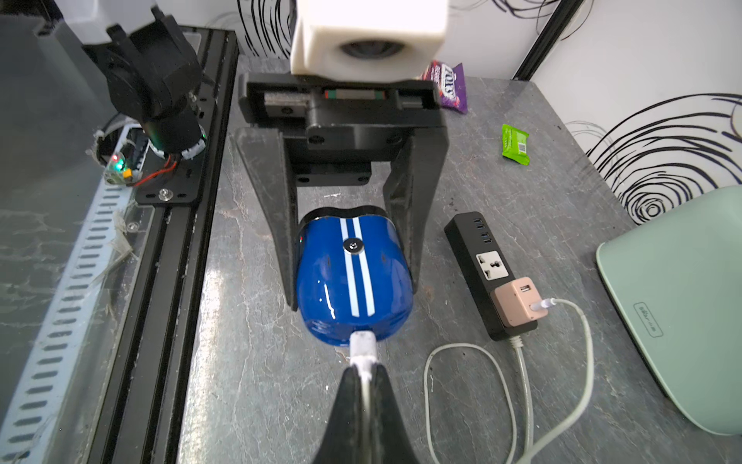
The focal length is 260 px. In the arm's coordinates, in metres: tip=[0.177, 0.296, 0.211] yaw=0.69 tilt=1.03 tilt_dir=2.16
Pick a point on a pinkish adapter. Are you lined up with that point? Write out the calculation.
Pinkish adapter: pixel (515, 302)
Where the gripper would land if lowered vertically: (331, 396)
Gap right in the picture ≈ 0.186 m
Gap up in the picture ≈ 0.081 m
Picture right, in the arm's axes = (cos(yaw), sin(yaw)) = (cos(0.69), sin(0.69)) = (0.771, 0.637)
Picture up, in the arm's axes = (-sin(yaw), cos(yaw)) = (-0.637, 0.771)
Move = gap right · picture right + gap up · picture up = 0.186 · (0.771, 0.637) + 0.081 · (-0.637, 0.771) = (0.092, 0.181) m
Goal = tip + move = (0.177, 0.296) + (0.092, 0.181) = (0.269, 0.477) m
Length of the move = √(0.092² + 0.181²) = 0.203 m
Lined up (within 0.02 m)? 0.203 ≥ 0.02, so no
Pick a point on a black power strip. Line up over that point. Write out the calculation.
Black power strip: pixel (482, 261)
Where the gripper would land if lowered vertically: (331, 396)
Gap right in the picture ≈ 0.184 m
Gap up in the picture ≈ 0.143 m
Picture right, in the arm's axes = (cos(yaw), sin(yaw)) = (cos(0.69), sin(0.69)) = (0.771, 0.637)
Picture up, in the arm's axes = (-sin(yaw), cos(yaw)) = (-0.637, 0.771)
Move = gap right · picture right + gap up · picture up = 0.184 · (0.771, 0.637) + 0.143 · (-0.637, 0.771) = (0.051, 0.227) m
Goal = tip + move = (0.177, 0.296) + (0.051, 0.227) = (0.228, 0.523) m
Length of the move = √(0.051² + 0.227²) = 0.233 m
Lined up to begin with (within 0.02 m)? 0.233 ≥ 0.02, so no
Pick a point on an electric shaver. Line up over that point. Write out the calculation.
Electric shaver: pixel (353, 277)
Where the gripper would land if lowered vertically: (331, 396)
Gap right in the picture ≈ -0.005 m (as if seen from straight overhead; perspective puts the point's pixel right of the landing spot)
Gap up in the picture ≈ 0.036 m
Picture right, in the arm's axes = (cos(yaw), sin(yaw)) = (cos(0.69), sin(0.69)) = (0.771, 0.637)
Picture up, in the arm's axes = (-sin(yaw), cos(yaw)) = (-0.637, 0.771)
Move = gap right · picture right + gap up · picture up = -0.005 · (0.771, 0.637) + 0.036 · (-0.637, 0.771) = (-0.027, 0.025) m
Goal = tip + move = (0.177, 0.296) + (-0.027, 0.025) = (0.150, 0.321) m
Length of the move = √((-0.027)² + 0.025²) = 0.037 m
Lined up to begin with (within 0.02 m)? 0.037 ≥ 0.02, so no
